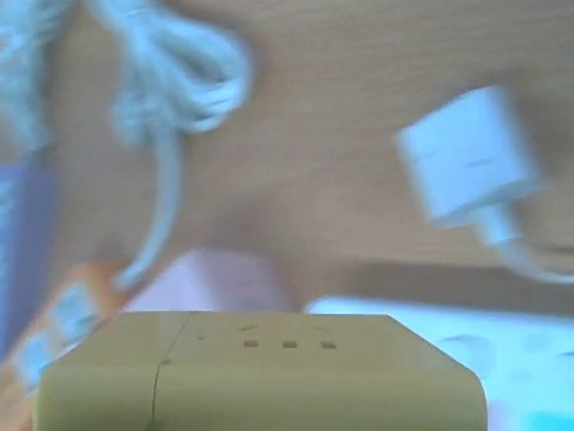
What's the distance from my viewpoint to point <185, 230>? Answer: I'd estimate 36.6 centimetres.
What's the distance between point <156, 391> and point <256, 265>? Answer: About 24.7 centimetres, straight-line.
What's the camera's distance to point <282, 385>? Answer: Around 7.5 centimetres.
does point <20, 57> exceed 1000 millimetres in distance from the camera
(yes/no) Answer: no
